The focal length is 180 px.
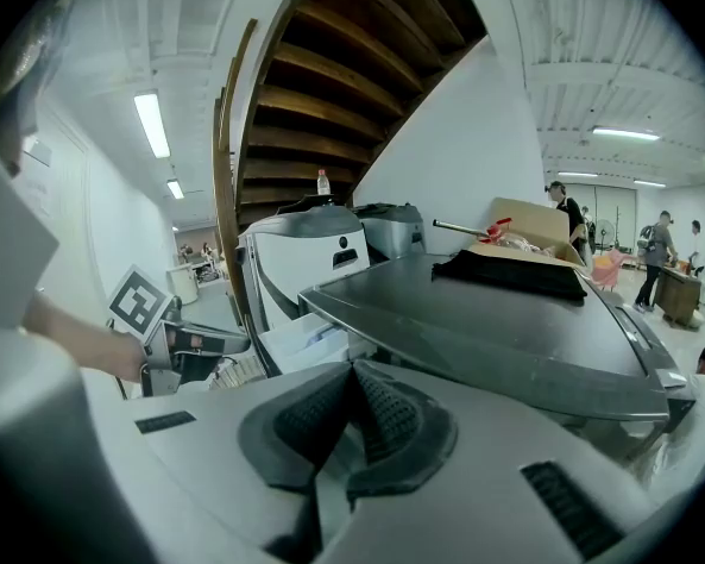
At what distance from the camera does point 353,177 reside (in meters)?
1.745

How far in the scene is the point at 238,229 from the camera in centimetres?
145.3

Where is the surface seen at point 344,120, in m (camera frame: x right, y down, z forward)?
(-0.071, -1.184, 1.042)

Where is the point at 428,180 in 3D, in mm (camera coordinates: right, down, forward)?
(639, -854, 1307)

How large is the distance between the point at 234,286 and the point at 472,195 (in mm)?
2091

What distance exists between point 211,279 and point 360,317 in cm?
639.3

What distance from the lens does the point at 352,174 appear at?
1.728 meters

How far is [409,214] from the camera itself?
1165 mm

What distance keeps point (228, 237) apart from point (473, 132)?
211.9 centimetres

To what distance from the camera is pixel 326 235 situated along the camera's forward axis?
27.31 inches

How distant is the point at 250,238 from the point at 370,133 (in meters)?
1.299

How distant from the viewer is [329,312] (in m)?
0.294

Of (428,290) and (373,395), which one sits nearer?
(373,395)

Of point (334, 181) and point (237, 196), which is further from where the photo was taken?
point (334, 181)

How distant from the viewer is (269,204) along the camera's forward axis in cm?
154.7

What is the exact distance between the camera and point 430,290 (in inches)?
13.01

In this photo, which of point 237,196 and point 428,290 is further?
point 237,196
